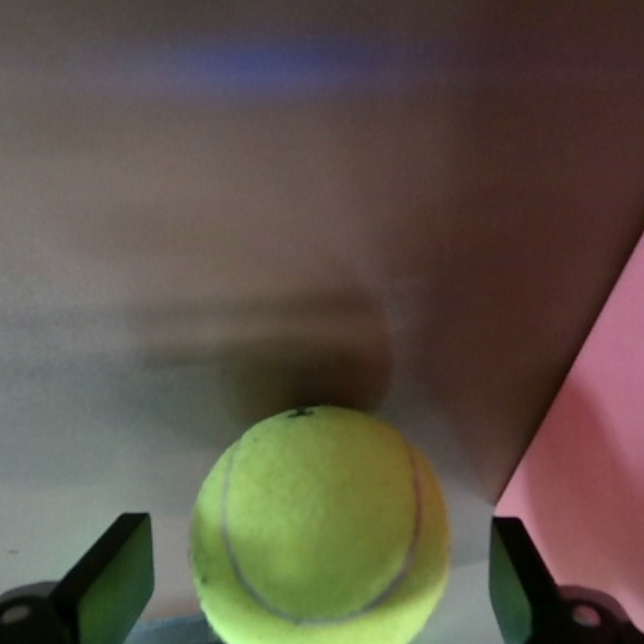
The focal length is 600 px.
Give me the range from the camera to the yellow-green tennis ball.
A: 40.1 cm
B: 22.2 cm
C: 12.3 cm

C

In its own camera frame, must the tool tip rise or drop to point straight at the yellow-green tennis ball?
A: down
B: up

B

